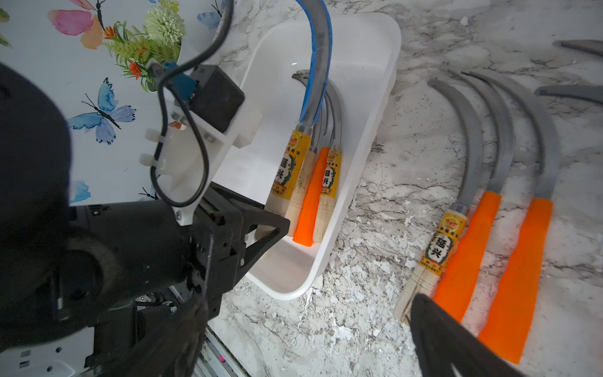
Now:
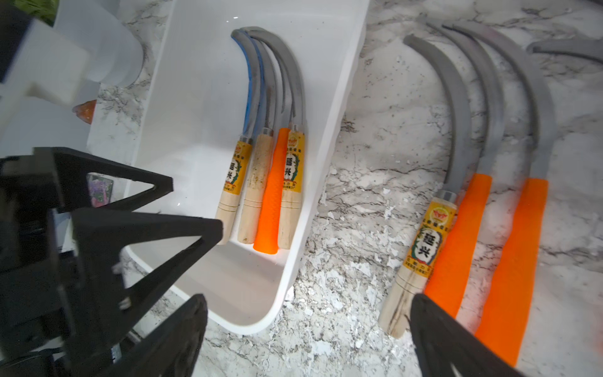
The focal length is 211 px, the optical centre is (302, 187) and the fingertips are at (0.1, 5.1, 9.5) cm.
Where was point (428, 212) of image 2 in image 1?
[442, 221]
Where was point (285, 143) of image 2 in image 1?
[325, 159]
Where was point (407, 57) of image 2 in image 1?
[431, 95]
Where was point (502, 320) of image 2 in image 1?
[506, 322]
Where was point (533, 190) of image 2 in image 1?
[539, 209]
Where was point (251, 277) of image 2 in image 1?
[288, 264]
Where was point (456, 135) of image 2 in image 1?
[469, 159]
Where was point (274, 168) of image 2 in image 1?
[315, 177]
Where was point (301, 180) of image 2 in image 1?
[336, 188]
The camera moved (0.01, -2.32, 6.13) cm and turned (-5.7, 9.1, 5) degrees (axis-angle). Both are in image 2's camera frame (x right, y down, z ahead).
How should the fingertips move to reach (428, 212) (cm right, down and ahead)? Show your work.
Same point in image 1: (442, 221)
Lens distortion: small
Corrected for the turn = (442, 221) rotated by (5.7, -9.1, -5) degrees = (398, 188)
Disparity in x = 398 - 428 = -30 px
Pixels from centre = 398 - 302 = 96 px
Depth = (focal length * move right - pixels from centre * move ahead) / disparity = (211 * 0.01 - 96 * 6.13) / (-30) = (2.11 - 588.48) / (-30) = -586.37 / (-30) = 19.5 cm
Right of the camera = (x - centre x) * depth / focal length = (428 - 302) * 19.5 / 211 = 11.6 cm
Down from the camera = (y - centre y) * depth / focal length = (212 - 187) * 19.5 / 211 = 2.3 cm
Offset = (right, down, depth) - fingertips = (11.6, 2.3, 19.5) - (0.1, 5.1, 9.5) = (11.5, -2.8, 10.0) cm
Between the fingers? no
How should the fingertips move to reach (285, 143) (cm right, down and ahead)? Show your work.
Same point in image 1: (325, 159)
Lens distortion: small
Corrected for the turn = (325, 159) rotated by (5.7, -9.1, -5) degrees = (288, 137)
Disparity in y = 137 - 143 = -6 px, too small to triangulate
Estimated depth ≈ 25.3 cm
Right of the camera ≈ -2.1 cm
Down from the camera ≈ -4.8 cm
Offset = (right, down, depth) - fingertips = (-2.1, -4.8, 25.3) - (0.1, 5.1, 9.5) = (-2.2, -9.9, 15.8) cm
Between the fingers? no
